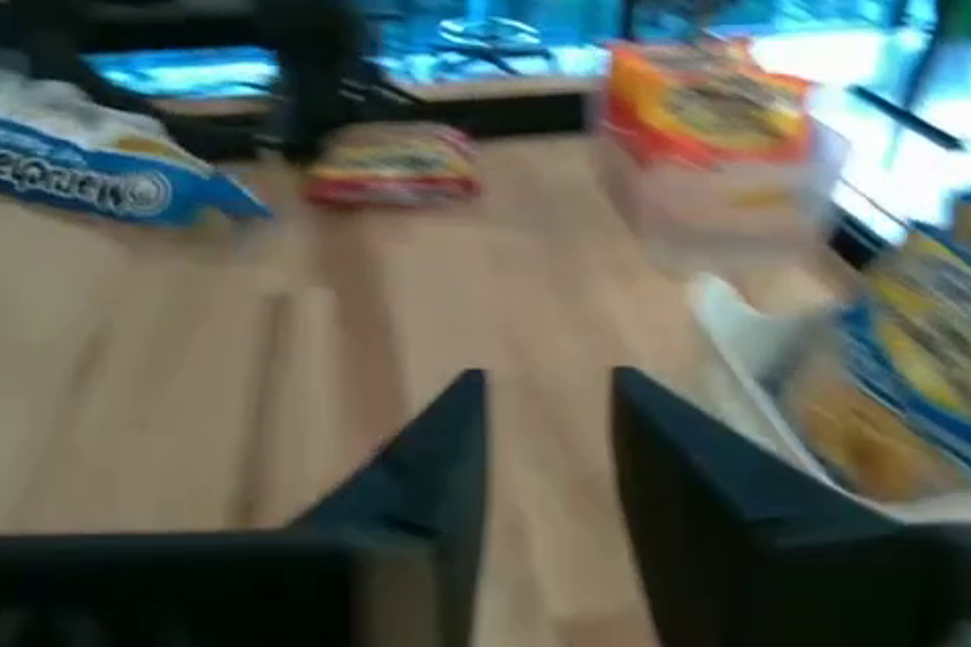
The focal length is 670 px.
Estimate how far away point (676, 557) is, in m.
0.077
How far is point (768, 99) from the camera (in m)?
0.463
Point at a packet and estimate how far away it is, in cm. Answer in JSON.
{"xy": [391, 163], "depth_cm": 52.5}
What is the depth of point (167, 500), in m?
0.309
